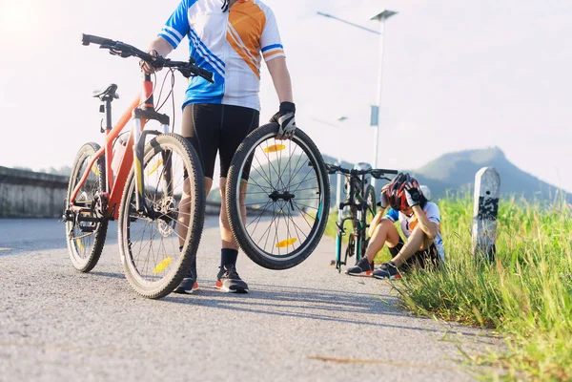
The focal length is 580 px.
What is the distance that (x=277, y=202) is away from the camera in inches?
149

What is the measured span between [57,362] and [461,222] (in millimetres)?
7101

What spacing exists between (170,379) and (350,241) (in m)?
4.47

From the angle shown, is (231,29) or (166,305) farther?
(231,29)

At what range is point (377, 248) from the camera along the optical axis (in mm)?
5465

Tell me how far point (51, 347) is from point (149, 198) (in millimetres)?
1513

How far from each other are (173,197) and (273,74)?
1087 millimetres

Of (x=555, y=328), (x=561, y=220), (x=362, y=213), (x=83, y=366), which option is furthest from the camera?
(x=362, y=213)

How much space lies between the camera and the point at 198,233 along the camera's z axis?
311 centimetres

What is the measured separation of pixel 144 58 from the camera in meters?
3.42

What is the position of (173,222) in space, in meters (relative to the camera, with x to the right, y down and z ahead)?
(-0.67, 0.19, 3.46)

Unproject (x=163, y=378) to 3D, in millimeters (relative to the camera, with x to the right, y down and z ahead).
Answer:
(-380, 581, 1791)

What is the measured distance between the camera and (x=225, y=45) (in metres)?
3.81

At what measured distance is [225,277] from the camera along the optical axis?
3.85m

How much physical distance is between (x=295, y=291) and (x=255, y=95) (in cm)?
136

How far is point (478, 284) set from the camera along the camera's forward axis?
3.12 metres

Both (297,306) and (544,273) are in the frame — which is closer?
(544,273)

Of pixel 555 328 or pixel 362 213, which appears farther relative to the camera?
pixel 362 213

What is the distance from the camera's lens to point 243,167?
343 cm

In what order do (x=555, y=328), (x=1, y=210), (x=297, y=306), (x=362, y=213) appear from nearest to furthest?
(x=555, y=328) < (x=297, y=306) < (x=362, y=213) < (x=1, y=210)

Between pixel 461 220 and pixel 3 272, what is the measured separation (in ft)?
21.1

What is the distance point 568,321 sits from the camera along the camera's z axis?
87.4 inches

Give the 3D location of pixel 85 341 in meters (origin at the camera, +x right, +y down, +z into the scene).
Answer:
(-0.76, 0.57, 2.17)
